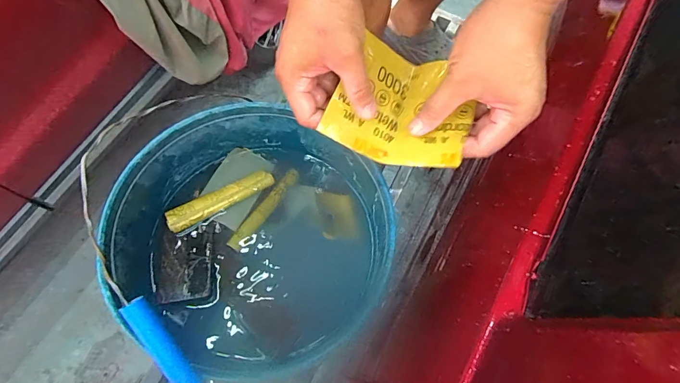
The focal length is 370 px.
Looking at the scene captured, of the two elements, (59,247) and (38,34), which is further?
(59,247)

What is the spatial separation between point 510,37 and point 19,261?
68.29 inches

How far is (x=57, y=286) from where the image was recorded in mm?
1403

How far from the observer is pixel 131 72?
1073 millimetres

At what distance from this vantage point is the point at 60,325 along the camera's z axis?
4.505ft

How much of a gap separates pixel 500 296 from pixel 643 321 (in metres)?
0.113

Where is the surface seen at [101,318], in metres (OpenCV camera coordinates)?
(-0.886, 0.471, 1.377)

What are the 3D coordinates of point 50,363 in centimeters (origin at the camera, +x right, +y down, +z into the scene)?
(-103.5, 61.6, 132.2)

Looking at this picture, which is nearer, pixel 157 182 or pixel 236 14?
pixel 157 182

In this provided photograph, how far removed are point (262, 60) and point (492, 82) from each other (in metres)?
1.614

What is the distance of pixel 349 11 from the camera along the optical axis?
0.977 feet

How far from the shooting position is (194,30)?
104.9 centimetres

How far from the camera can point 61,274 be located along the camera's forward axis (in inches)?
55.61

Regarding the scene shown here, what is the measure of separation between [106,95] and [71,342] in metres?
0.941

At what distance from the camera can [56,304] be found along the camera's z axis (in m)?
1.392

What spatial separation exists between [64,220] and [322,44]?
155.3 cm

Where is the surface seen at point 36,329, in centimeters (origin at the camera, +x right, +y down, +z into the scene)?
(-112.1, 50.9, 136.7)

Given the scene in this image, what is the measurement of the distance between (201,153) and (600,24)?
0.549 m

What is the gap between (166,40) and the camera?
1.051 meters

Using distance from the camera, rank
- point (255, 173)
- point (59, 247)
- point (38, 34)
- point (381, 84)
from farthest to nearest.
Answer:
1. point (59, 247)
2. point (38, 34)
3. point (255, 173)
4. point (381, 84)

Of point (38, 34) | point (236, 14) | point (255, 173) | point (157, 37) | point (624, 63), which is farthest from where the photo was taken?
point (236, 14)

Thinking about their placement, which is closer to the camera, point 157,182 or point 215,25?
point 157,182

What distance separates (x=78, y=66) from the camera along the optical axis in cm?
93.5
